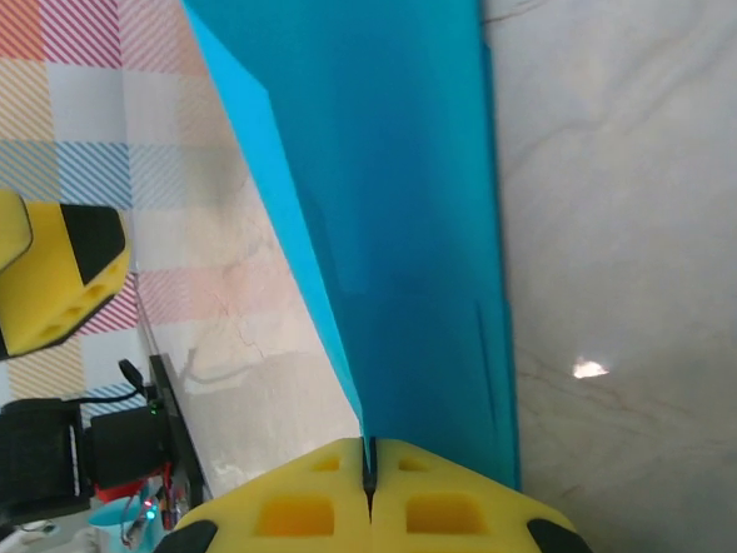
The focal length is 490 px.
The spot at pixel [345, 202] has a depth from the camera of 3.3 inches.
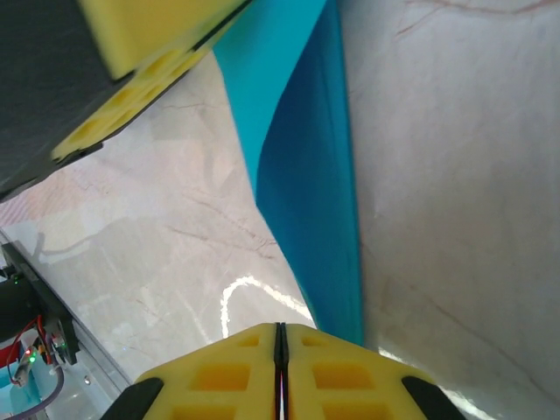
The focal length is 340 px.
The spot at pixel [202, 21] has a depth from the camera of 2.6 inches.
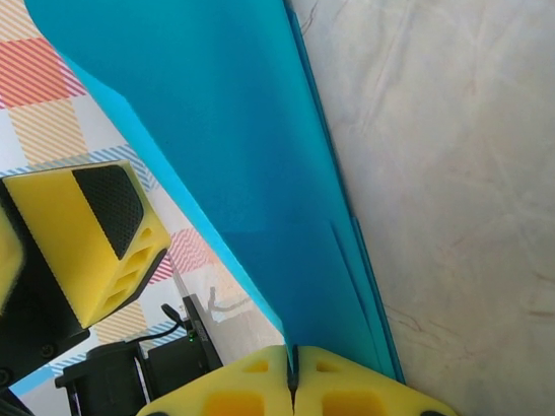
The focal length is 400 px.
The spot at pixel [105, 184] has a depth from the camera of 4.4 inches.
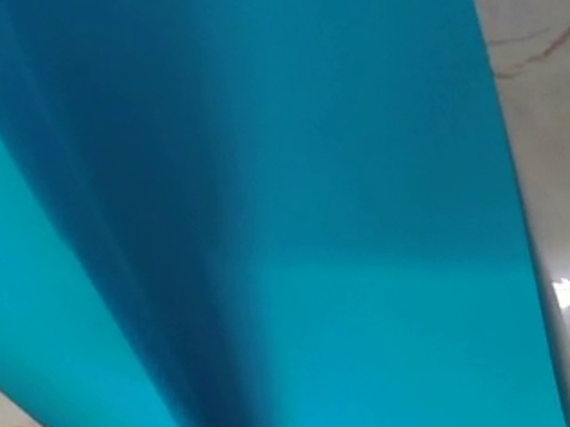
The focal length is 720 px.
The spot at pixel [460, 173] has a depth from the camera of 3.3 inches.
